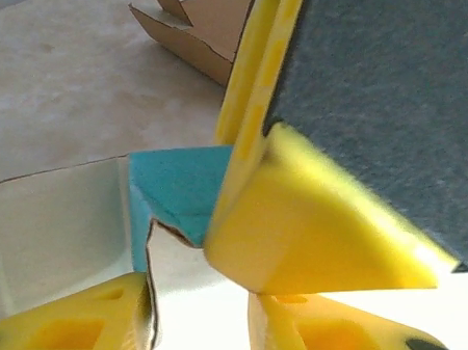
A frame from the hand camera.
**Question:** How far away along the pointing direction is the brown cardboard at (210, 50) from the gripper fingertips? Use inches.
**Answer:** I'd say 8.7 inches.

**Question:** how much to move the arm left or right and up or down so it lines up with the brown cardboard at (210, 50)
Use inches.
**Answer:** The offset is 0.3 inches right and 0.3 inches up.

